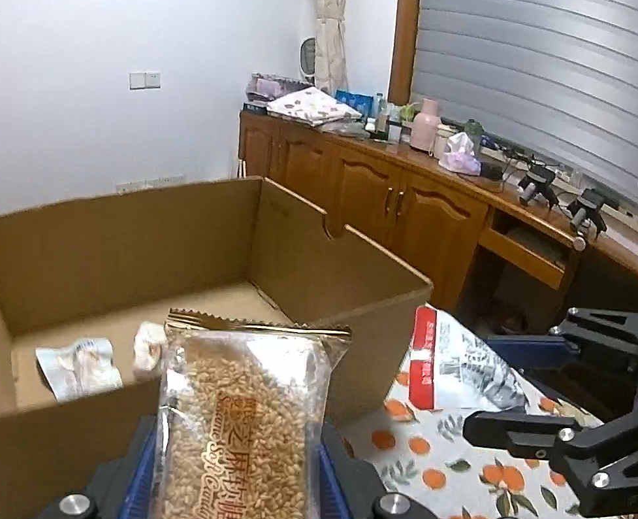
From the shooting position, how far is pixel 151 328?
0.33m

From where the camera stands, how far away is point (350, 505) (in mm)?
73

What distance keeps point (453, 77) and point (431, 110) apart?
0.28 metres

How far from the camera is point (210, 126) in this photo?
216.4cm

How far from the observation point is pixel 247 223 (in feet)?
1.42

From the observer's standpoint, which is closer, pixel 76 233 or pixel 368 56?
pixel 76 233

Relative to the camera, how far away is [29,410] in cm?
11.8

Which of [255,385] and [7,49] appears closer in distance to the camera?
[255,385]

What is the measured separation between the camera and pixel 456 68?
171.4cm

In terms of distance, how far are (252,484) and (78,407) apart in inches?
3.63

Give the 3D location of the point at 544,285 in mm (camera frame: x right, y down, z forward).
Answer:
(925, 67, 1444)

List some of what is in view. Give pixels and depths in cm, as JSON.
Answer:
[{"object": "open cardboard box", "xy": [373, 341], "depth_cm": 25.4}, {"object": "wooden sideboard", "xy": [405, 197], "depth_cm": 155.6}]

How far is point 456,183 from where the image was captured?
1.37 metres

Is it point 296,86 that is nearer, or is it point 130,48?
point 130,48

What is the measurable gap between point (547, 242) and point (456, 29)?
1.08 m

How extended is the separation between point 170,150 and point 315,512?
2239 millimetres

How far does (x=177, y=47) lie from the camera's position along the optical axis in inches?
71.37

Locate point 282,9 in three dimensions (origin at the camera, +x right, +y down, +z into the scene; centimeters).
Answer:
(-13.5, -152.6, 209.4)
